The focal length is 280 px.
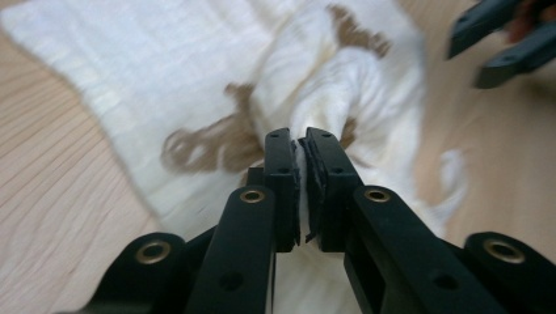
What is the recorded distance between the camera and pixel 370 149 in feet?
0.465

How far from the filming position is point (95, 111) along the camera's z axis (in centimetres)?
13.7

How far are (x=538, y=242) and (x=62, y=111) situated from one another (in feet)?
0.869

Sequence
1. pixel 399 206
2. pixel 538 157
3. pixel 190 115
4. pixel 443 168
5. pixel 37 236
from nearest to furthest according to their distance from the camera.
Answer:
1. pixel 399 206
2. pixel 37 236
3. pixel 190 115
4. pixel 443 168
5. pixel 538 157

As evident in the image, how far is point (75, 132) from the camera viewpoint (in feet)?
0.426

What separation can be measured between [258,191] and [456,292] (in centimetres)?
4.7

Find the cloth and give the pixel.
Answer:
(328, 84)

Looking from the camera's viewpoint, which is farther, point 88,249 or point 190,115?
point 190,115

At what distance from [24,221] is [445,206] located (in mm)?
199

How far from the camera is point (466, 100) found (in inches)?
8.42

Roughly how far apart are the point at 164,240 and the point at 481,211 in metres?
0.178

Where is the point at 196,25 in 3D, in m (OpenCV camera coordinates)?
(-0.052, -0.085, 0.182)

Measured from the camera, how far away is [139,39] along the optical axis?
165mm

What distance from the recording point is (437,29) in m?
0.256

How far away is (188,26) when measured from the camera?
18.0 cm

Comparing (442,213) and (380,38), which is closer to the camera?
(442,213)

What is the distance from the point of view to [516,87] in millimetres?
242

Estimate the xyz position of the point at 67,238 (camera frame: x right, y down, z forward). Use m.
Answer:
(-0.081, 0.032, 0.109)
